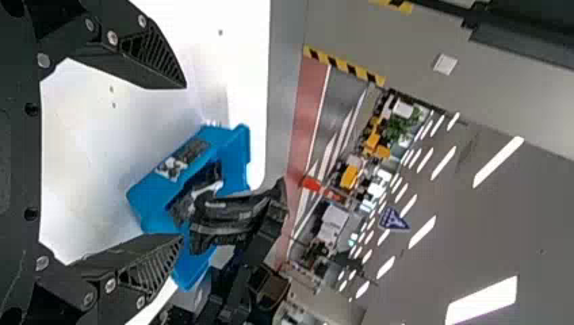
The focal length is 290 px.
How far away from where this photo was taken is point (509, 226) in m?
3.629

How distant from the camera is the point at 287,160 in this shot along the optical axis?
403.9 cm

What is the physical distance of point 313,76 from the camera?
11.149ft

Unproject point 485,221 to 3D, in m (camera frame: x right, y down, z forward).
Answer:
(2.835, 0.861, 4.159)

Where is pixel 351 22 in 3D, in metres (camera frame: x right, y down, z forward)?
(0.504, -1.099, 2.299)

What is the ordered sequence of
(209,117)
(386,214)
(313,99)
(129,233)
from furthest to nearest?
(386,214), (313,99), (209,117), (129,233)

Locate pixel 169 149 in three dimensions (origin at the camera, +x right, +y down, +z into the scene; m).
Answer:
(-0.189, -0.019, 0.470)

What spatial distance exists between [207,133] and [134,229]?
199 mm

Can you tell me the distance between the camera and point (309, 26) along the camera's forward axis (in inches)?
98.31

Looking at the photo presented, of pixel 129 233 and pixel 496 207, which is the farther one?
pixel 496 207

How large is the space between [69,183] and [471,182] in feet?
19.174

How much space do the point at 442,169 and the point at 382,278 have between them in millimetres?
2857

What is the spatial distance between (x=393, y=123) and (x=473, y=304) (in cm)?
760.7

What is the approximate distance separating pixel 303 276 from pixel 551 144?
6.094m

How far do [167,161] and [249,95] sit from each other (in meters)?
0.245

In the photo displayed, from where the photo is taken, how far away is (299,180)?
5.312 m

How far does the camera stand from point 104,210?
1.337 feet

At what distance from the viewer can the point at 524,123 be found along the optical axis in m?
2.103

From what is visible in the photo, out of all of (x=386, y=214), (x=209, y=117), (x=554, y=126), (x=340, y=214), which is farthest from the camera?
(x=340, y=214)

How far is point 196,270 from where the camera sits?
606 mm

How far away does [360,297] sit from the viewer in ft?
23.012

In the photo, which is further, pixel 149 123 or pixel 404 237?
pixel 404 237

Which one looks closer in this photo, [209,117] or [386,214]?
[209,117]
